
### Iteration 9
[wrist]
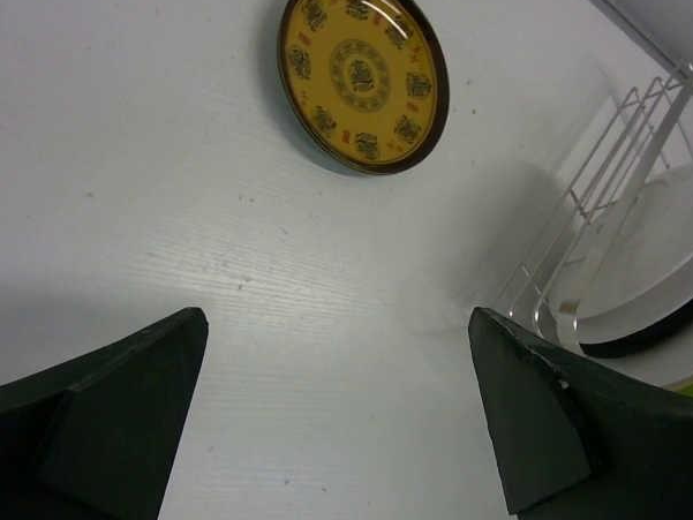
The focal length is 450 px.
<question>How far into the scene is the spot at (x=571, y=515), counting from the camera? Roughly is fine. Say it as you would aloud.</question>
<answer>Eight centimetres</answer>
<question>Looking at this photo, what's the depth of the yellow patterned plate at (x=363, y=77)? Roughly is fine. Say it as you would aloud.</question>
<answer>Thirty-three centimetres</answer>
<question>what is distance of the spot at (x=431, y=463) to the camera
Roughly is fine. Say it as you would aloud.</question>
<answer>Thirty-six centimetres</answer>

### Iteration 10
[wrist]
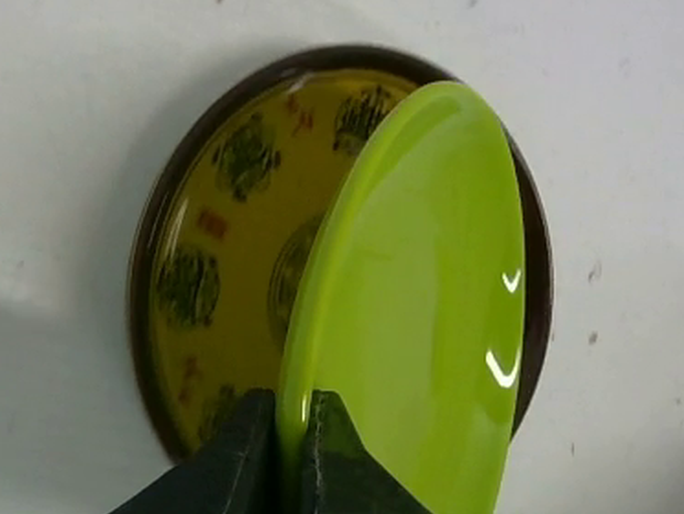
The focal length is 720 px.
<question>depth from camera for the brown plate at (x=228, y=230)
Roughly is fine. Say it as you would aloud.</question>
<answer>Twenty centimetres</answer>
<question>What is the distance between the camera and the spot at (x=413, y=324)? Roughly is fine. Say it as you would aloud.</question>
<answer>Nineteen centimetres</answer>
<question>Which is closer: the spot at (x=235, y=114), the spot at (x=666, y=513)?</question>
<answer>The spot at (x=235, y=114)</answer>

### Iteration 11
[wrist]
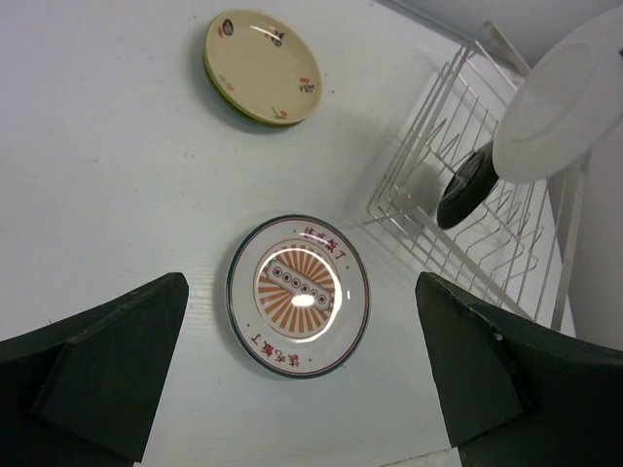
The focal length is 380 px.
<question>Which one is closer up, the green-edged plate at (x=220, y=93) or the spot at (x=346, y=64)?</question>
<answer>The green-edged plate at (x=220, y=93)</answer>
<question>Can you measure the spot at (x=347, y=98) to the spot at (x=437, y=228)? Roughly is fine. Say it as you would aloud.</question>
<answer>Twenty-four centimetres</answer>
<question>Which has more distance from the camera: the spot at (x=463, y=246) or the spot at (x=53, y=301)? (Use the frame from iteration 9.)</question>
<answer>The spot at (x=463, y=246)</answer>
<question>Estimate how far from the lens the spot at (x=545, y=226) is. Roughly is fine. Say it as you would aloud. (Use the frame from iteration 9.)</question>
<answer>Forty-four centimetres</answer>
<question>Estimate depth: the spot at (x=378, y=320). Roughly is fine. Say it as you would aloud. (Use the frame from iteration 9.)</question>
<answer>Thirty-four centimetres</answer>
